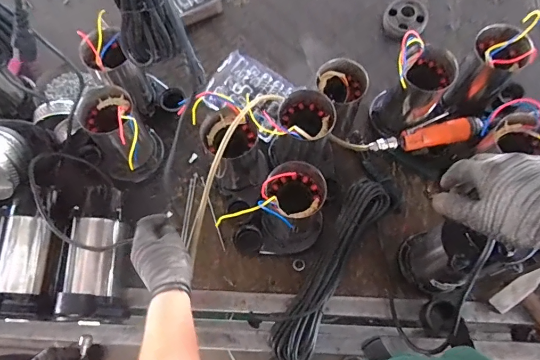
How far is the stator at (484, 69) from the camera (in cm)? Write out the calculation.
Edge pixels: (522, 29), (444, 108)
Actual size: about 20.2 cm
Apparent size = sqrt((522 - 444)^2 + (108 - 29)^2) = 111 px
Focal length: about 390 px
Distance = focal length * actual size / apparent size = 390 * 20.2 / 111 = 71.0 cm
